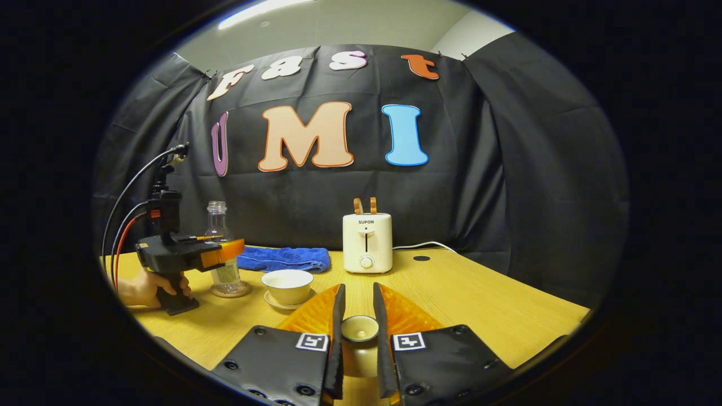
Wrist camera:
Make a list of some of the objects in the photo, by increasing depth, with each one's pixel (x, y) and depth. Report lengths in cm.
- clear glass bottle: [226, 278], 24.7 cm
- white bowl: [286, 286], 25.7 cm
- white toaster: [367, 238], 43.7 cm
- blue towel: [265, 260], 46.4 cm
- purple letter: [220, 164], 62.3 cm
- orange letter: [327, 125], 64.1 cm
- black curtain: [457, 199], 64.9 cm
- blue letter: [406, 150], 65.4 cm

